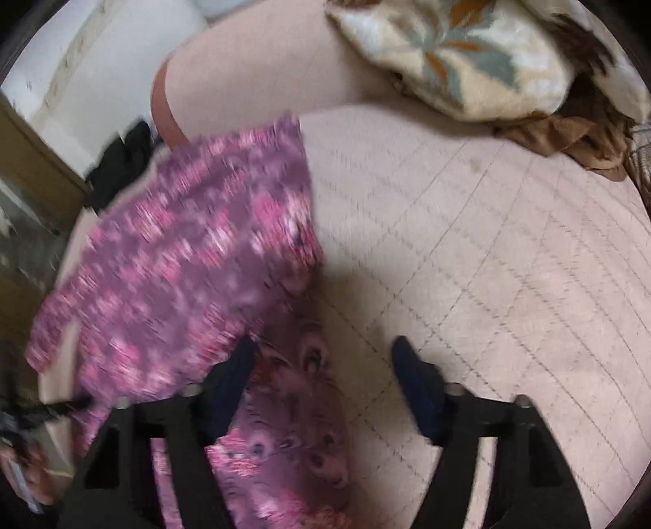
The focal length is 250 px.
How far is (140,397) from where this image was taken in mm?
167

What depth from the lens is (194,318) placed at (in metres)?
0.19

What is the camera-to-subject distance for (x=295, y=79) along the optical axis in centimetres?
27.0

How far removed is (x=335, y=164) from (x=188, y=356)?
217 millimetres

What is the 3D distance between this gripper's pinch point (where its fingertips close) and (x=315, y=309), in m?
0.04

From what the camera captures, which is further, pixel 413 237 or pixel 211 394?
pixel 413 237

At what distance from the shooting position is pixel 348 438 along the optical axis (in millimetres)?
126

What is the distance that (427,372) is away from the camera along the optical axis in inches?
3.35

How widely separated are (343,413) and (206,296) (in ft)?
0.46

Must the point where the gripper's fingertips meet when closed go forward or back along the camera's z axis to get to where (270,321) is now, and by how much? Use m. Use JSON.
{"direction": "forward", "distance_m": 0.038}

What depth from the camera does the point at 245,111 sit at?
1.044ft

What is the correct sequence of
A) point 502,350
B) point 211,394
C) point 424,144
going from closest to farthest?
1. point 211,394
2. point 502,350
3. point 424,144

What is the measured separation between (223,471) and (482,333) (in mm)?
197

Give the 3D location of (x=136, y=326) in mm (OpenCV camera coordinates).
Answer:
(-202, 60, 211)

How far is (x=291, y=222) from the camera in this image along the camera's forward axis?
7.77 inches

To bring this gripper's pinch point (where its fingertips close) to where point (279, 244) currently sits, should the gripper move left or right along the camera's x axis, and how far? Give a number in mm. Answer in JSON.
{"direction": "left", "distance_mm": 35}

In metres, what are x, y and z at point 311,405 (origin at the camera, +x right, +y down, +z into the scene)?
(-0.007, 0.082, 0.138)

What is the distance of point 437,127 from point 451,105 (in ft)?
0.16

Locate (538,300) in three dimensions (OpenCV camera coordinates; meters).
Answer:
(0.140, 0.019, 0.118)

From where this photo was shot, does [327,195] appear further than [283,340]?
Yes

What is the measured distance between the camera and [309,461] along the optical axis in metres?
0.12

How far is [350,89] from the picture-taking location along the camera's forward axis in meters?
0.27

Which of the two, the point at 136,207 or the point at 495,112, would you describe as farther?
the point at 136,207

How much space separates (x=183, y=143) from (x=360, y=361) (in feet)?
1.55

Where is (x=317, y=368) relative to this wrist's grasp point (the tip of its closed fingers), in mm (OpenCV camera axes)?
(-5, 24, 19)

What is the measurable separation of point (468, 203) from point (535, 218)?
0.196 feet

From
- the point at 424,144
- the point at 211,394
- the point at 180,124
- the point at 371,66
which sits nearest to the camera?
the point at 211,394
